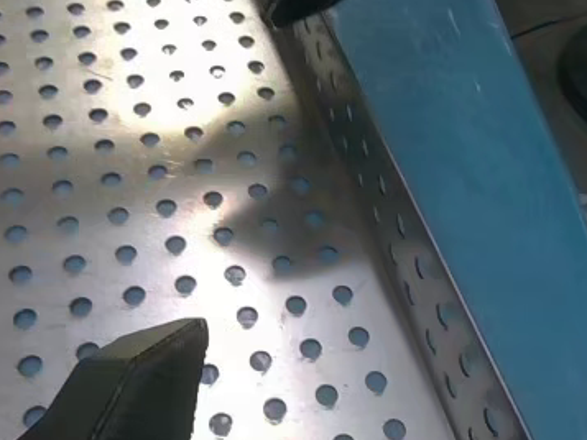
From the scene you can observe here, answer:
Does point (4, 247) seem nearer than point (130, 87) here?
Yes

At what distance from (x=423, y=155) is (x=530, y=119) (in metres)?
0.052

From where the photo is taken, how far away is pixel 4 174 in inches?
8.61

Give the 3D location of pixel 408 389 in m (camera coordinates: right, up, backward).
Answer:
(0.033, -0.048, -0.177)

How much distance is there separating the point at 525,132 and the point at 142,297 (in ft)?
0.508

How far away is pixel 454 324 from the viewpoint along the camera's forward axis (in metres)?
0.159

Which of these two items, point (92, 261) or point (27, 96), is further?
point (27, 96)

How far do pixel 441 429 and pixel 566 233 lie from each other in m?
0.089

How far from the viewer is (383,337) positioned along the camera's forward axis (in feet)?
0.611

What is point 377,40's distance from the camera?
272 mm

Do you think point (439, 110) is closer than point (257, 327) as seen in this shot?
No

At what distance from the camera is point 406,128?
241 mm

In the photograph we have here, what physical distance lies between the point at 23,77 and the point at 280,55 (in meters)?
0.093

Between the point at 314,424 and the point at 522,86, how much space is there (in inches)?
6.65

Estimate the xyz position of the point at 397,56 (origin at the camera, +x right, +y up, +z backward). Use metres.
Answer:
(0.043, 0.066, -0.266)

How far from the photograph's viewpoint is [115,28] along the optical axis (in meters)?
0.266

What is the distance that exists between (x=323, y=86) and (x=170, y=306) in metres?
0.094

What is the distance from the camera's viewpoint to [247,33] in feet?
0.871

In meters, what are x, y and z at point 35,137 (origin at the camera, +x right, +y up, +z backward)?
(-0.086, 0.028, -0.229)

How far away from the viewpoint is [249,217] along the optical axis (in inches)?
8.33

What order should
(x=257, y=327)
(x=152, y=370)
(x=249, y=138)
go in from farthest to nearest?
(x=249, y=138), (x=257, y=327), (x=152, y=370)

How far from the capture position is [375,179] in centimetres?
19.4

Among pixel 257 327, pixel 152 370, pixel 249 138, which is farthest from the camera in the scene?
pixel 249 138
